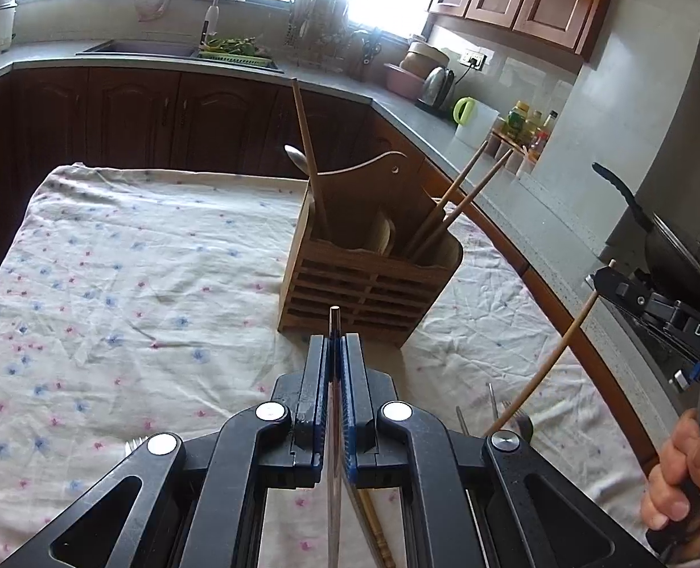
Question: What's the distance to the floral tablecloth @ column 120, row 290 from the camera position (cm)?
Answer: 30.2 centimeters

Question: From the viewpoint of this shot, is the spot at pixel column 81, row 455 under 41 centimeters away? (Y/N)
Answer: Y

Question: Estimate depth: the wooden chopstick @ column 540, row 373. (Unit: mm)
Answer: 225 millimeters

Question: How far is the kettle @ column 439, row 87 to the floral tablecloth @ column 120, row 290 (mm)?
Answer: 1439 millimeters

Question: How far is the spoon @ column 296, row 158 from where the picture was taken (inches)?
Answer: 10.7 inches

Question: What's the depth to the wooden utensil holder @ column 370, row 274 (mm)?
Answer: 308 millimeters

